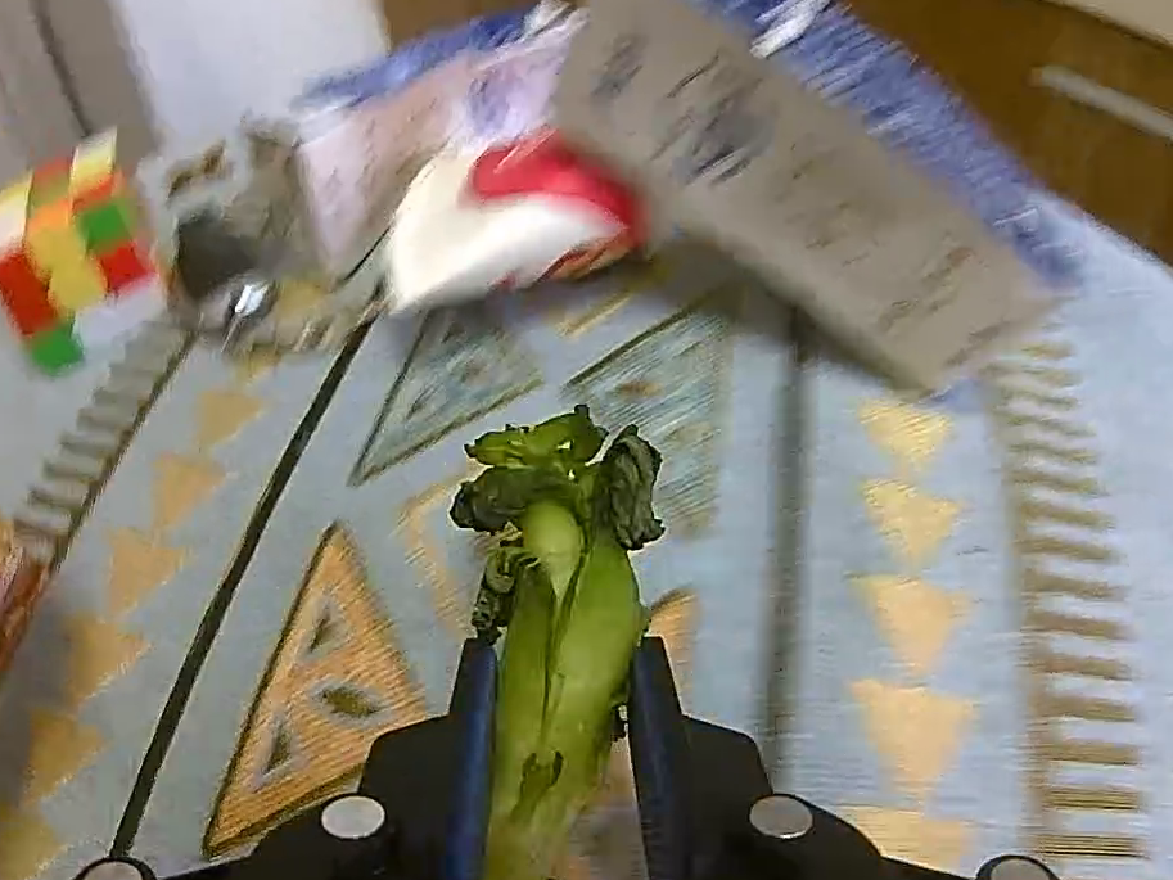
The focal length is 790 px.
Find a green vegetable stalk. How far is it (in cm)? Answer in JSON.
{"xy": [564, 646], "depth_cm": 11.7}
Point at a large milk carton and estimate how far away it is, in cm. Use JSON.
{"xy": [802, 184], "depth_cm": 17.1}
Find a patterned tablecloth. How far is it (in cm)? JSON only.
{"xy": [1020, 544], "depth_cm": 17.0}
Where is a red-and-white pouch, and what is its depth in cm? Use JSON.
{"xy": [519, 235], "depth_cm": 20.0}
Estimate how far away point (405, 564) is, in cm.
18.3
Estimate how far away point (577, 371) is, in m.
0.217
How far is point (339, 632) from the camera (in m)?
0.173
